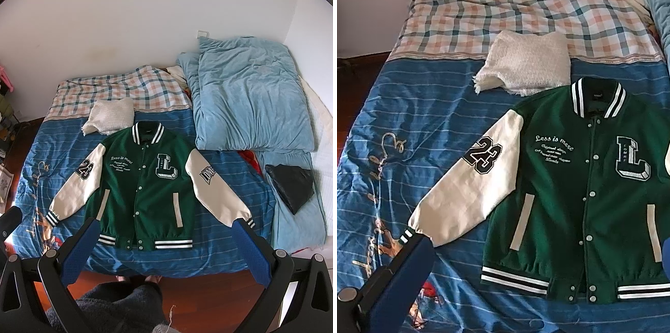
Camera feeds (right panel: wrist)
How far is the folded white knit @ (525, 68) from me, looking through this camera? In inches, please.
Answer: 36.6 in.
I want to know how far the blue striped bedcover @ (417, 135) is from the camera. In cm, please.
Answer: 85.7 cm.
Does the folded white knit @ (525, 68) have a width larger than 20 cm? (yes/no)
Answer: Yes.
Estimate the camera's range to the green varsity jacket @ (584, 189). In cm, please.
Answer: 77.4 cm.
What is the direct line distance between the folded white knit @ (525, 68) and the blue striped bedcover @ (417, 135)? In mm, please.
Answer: 434 mm.
